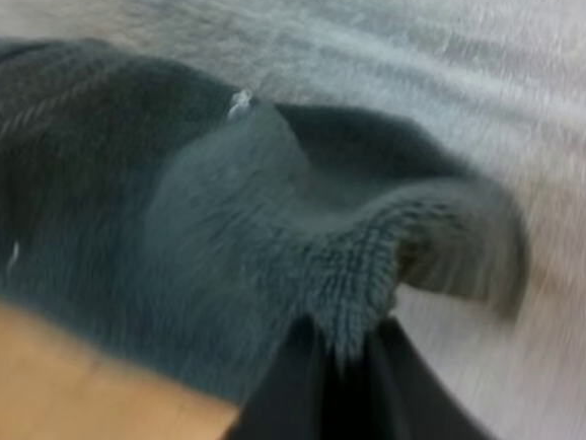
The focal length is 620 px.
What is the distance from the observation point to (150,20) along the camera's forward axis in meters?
0.40

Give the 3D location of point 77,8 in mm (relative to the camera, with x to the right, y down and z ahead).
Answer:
(-141, -139, 414)

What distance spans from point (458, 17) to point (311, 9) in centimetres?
8.5

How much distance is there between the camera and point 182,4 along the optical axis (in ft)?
1.28

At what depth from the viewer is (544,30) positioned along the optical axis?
1.084 ft

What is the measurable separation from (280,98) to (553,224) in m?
0.17

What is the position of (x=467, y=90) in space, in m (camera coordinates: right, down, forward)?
(0.097, -0.072, 0.342)

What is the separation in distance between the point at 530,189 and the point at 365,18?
13.5 centimetres

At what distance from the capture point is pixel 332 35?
364 mm

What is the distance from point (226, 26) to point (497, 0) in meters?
0.16

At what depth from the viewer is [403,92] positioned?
0.35m

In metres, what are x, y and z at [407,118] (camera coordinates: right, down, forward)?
(0.065, -0.058, 0.352)

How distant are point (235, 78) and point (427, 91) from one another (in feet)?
0.38

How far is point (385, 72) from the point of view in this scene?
355 mm

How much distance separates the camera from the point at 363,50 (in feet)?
1.18

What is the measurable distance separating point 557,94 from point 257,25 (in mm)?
177

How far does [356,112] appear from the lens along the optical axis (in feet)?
1.19

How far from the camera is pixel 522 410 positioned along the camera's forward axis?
1.084 ft
